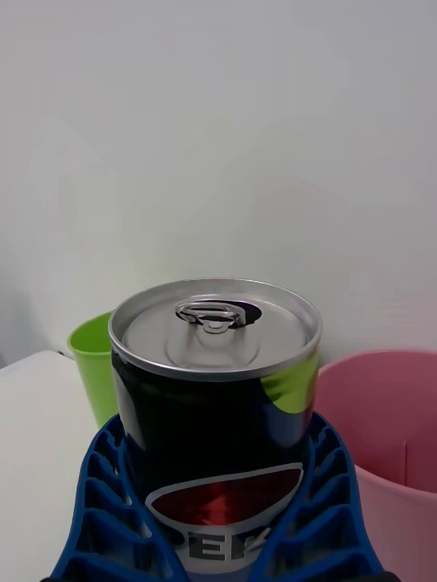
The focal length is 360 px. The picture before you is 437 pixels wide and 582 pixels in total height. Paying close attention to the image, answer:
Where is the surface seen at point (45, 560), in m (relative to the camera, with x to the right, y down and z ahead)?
(-0.200, 0.317, 0.420)

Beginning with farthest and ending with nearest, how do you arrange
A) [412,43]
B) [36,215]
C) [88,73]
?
[36,215] → [88,73] → [412,43]

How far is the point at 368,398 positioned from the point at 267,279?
6.69 inches

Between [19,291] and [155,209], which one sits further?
[19,291]

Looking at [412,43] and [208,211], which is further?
[208,211]

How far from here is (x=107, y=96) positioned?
1.638 ft

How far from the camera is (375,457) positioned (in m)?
0.35

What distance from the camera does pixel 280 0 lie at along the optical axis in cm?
31.8

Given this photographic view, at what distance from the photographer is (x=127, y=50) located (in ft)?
1.47

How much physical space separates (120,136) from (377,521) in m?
0.52

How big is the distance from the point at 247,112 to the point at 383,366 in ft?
0.95

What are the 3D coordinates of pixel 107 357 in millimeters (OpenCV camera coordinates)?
(-125, 75, 420)

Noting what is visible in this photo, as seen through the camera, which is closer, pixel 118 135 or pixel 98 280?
pixel 118 135

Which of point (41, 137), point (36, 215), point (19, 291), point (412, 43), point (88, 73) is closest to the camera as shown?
point (412, 43)

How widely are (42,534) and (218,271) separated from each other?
1.340 feet

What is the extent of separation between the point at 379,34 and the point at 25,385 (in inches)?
36.16

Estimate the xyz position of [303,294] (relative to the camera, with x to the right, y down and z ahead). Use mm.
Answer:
(100, 1, 404)

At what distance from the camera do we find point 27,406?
0.76 meters

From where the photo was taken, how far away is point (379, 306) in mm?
352

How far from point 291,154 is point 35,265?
712mm

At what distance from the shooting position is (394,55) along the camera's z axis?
0.911 ft

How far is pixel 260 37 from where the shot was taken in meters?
0.34

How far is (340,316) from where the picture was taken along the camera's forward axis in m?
0.38
